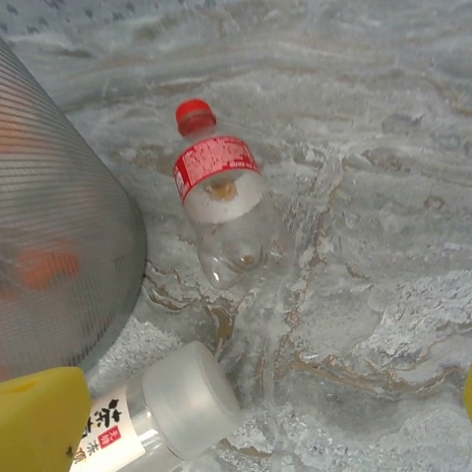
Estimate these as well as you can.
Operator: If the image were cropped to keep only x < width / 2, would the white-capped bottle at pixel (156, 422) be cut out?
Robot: no
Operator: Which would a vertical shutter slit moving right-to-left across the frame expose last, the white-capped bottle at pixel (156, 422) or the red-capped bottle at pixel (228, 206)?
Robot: the white-capped bottle
